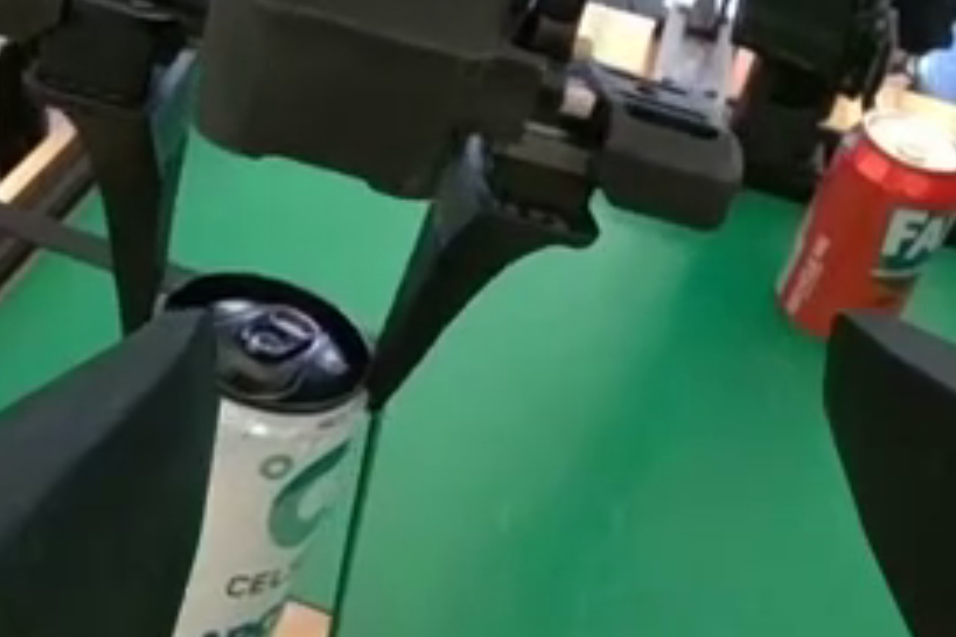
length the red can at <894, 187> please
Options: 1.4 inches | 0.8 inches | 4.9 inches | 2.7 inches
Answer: 4.9 inches
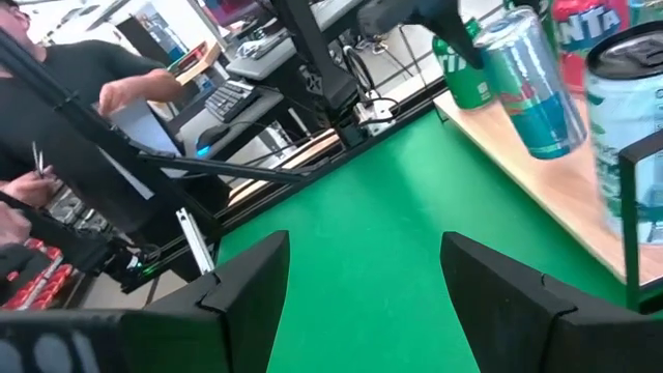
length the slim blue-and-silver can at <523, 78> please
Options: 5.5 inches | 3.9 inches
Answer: 5.5 inches
